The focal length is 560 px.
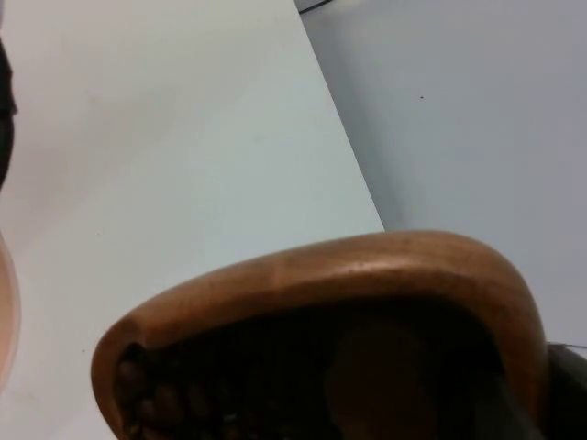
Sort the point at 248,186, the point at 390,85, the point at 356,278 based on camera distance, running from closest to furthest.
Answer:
the point at 356,278 < the point at 248,186 < the point at 390,85

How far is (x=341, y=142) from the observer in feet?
1.90

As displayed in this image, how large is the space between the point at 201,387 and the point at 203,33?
403mm

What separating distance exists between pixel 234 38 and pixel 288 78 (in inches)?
2.64

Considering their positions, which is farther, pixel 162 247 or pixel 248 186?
pixel 248 186

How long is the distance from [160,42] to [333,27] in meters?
0.19

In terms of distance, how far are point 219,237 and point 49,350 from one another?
15.8 cm

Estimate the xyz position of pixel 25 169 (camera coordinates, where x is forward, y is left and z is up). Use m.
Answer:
(0.368, 0.174, 0.044)

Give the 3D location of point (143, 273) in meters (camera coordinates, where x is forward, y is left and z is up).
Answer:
(0.425, 0.113, -0.029)

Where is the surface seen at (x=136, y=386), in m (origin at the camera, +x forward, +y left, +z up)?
(0.117, 0.032, -0.031)

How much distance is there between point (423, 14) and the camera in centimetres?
48.5

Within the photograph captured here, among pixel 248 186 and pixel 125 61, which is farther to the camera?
pixel 248 186

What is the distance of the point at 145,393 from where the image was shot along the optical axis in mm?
118

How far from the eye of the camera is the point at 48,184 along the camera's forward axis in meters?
0.38

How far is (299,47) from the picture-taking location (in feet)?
1.77

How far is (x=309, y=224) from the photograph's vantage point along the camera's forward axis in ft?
1.79

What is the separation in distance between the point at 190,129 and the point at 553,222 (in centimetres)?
34.4

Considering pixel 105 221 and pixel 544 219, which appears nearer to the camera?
pixel 105 221

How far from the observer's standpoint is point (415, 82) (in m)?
0.53

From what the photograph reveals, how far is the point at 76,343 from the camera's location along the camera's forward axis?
0.39 m

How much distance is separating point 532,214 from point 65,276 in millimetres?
414

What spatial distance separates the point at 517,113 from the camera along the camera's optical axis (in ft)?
1.61

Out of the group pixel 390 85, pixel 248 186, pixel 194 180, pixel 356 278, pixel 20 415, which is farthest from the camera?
pixel 390 85
